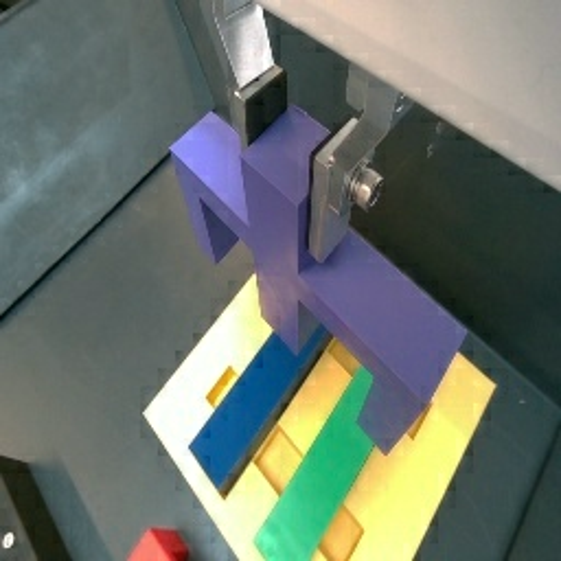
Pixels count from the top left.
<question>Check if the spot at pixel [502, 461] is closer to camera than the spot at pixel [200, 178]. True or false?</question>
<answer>False</answer>
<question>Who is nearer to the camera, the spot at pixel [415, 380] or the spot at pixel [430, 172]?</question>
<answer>The spot at pixel [415, 380] is closest.</answer>
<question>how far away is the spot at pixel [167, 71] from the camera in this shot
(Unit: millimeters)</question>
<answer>Roughly 507mm from the viewpoint.</answer>
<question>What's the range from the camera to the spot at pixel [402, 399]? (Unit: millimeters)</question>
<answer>Approximately 141mm.</answer>
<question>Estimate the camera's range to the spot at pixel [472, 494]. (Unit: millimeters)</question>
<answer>That's 322mm.</answer>
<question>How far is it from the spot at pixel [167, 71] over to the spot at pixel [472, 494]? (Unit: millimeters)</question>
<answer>Approximately 552mm.</answer>
